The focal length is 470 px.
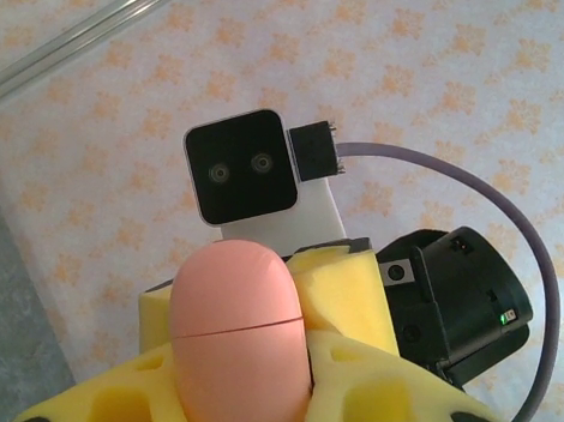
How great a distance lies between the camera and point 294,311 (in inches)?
2.93

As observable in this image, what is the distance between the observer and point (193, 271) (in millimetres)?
73

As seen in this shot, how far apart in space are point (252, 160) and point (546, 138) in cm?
68.0

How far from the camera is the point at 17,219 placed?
0.764 m

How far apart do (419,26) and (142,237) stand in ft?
1.829

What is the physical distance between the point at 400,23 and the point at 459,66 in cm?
11.4

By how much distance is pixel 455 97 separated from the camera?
0.738 metres

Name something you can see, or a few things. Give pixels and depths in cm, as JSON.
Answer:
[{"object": "case", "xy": [235, 341], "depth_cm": 6.8}]

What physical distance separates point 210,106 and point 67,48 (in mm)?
268

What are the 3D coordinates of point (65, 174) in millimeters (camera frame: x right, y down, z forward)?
(-367, -62, 770)

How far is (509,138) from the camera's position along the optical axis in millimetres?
728

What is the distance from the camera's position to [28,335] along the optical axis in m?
0.637

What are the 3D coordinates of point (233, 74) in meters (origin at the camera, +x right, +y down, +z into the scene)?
(-0.080, -0.224, 0.763)

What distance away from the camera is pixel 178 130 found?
0.762 metres

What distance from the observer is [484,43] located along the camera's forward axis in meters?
0.741

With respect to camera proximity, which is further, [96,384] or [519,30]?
[519,30]

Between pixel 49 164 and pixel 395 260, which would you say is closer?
pixel 395 260

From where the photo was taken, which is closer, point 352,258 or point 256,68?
point 352,258
